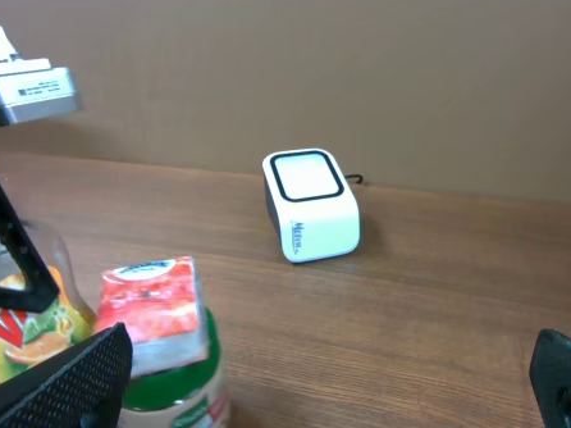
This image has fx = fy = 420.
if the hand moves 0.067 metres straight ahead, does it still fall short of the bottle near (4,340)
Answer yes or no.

yes

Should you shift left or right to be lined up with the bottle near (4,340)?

left

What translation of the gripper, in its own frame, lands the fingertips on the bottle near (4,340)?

left by 0.169 metres, then down by 0.084 metres, then forward by 0.089 metres

